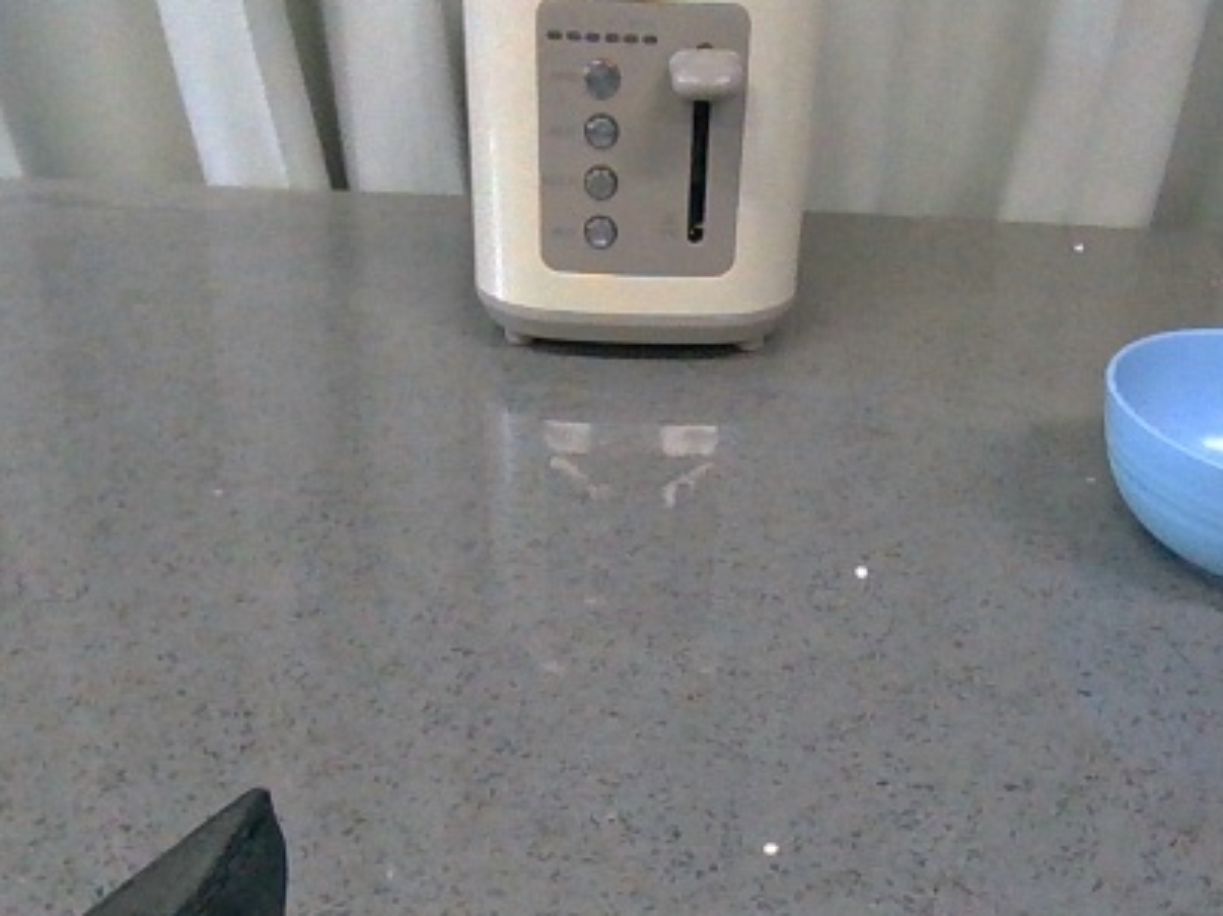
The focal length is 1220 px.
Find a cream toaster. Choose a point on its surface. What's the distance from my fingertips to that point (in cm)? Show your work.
Where the fingertips would meet: pixel (771, 836), depth ≈ 10.2 cm
Cream toaster: pixel (643, 16), depth ≈ 47.2 cm
Forward = object depth - fingertip depth = 47.2 - 10.2 = 37.0 cm
Right of the fingertips ≈ -1.7 cm
Down from the fingertips ≈ -24.1 cm
Distance = √(forward² + right² + down²) = √(37.0² + (-1.7)² + (-24.1)²) = 44.2 cm
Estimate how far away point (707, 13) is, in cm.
47.1
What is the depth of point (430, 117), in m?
0.760
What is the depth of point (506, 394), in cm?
53.5
